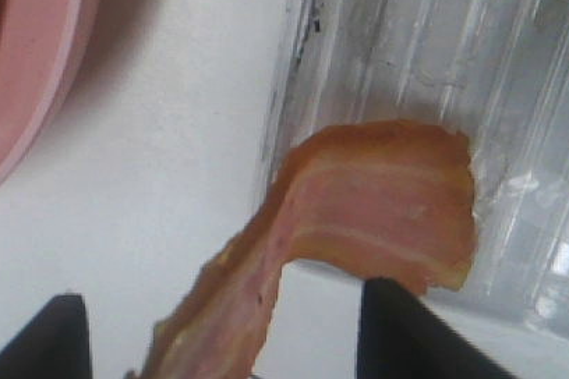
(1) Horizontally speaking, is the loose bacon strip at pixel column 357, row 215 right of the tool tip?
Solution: Yes
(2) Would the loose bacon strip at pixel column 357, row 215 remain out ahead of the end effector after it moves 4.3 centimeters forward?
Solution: Yes
